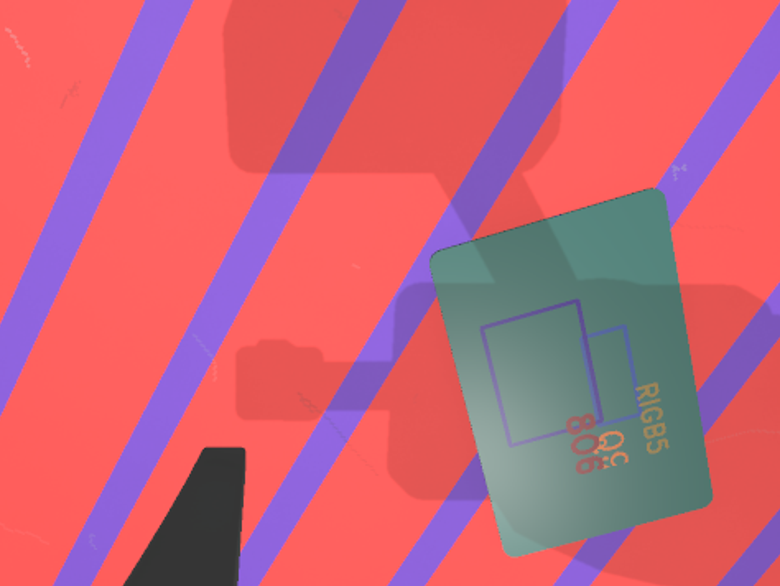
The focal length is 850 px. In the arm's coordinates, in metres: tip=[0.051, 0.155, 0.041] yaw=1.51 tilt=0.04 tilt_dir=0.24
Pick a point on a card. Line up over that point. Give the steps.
Card: at (576, 372)
Spot straight below the gripper: (473, 311)
Gap right in the image: about 0.026 m
Gap up in the image: about -0.015 m
Image right, in the arm's axes = (cos(yaw), sin(yaw)) = (cos(1.51), sin(1.51)) = (0.061, 0.998)
Image up, in the arm's axes = (-sin(yaw), cos(yaw)) = (-0.998, 0.061)
Move = gap right * image right + gap up * image up = 0.026 * (0.061, 0.998) + (-0.015) * (-0.998, 0.061) = (0.017, 0.025) m
Goal = tip + move = (0.051, 0.155) + (0.017, 0.025) = (0.068, 0.180) m
Length of the move = sqrt(0.017^2 + 0.025^2) = 0.030 m
Already lined up (within 0.02 m)? 0.030 >= 0.02, so no
